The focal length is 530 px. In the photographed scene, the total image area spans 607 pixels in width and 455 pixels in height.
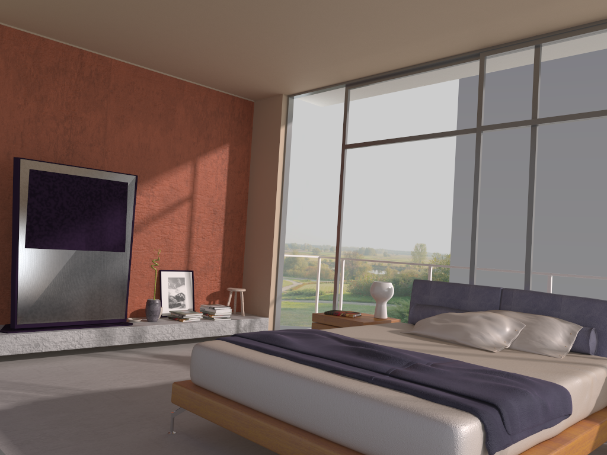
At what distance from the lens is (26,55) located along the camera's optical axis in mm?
5186

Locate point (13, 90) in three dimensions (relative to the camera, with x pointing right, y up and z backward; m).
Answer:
(-2.81, 1.33, -5.11)

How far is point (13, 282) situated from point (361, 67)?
4.03 metres

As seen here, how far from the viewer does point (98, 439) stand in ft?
10.0

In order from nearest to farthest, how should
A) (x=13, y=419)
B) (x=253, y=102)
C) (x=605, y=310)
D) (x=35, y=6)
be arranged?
1. (x=13, y=419)
2. (x=605, y=310)
3. (x=35, y=6)
4. (x=253, y=102)

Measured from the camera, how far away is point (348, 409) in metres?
2.30

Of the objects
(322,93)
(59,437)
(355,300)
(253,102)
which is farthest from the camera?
(355,300)

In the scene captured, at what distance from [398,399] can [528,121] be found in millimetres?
3304

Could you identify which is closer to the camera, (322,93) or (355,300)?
(322,93)

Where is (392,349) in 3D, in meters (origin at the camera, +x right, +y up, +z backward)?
(0.54, -0.75, -3.22)

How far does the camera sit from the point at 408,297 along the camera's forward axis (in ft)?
79.1

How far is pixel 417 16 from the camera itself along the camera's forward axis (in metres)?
4.36

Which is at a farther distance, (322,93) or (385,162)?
(385,162)

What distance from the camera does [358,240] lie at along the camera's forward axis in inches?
945

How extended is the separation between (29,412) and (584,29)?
507 centimetres

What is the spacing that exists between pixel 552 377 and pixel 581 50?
3.40 m

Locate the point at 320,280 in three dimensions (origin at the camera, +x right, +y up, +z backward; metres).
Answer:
(0.79, -2.40, -23.77)

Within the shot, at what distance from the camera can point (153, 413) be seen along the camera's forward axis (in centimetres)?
356

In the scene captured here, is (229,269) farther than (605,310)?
Yes

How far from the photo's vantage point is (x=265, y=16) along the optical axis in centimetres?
455

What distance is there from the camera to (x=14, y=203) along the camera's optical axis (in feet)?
15.7

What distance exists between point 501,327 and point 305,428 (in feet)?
6.09

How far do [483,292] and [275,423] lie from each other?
7.95 feet
